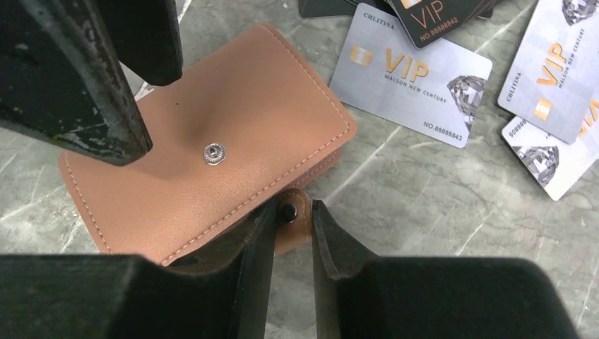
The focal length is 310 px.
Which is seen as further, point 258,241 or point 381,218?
point 381,218

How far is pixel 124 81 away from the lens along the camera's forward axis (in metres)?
0.067

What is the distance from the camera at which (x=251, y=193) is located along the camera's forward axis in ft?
0.380

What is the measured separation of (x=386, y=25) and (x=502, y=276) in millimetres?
163

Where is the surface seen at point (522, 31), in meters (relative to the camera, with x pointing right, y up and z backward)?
(0.131, 0.082, -0.183)

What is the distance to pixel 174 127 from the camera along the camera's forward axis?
0.404 feet

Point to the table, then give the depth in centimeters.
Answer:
(424, 205), 17.2 centimeters

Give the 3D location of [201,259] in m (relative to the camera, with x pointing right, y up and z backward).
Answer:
(-0.026, -0.023, -0.076)

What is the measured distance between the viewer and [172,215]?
11.5cm

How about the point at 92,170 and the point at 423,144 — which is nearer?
the point at 92,170

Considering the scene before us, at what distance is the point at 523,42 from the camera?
0.173m

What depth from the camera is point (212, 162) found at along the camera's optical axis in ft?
0.391

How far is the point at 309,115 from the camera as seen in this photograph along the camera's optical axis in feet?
0.406

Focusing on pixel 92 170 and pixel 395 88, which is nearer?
pixel 92 170

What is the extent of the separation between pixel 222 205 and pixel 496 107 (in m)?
0.165

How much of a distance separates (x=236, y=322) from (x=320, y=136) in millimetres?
74

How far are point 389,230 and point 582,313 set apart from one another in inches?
5.45

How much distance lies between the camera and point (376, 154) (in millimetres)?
168
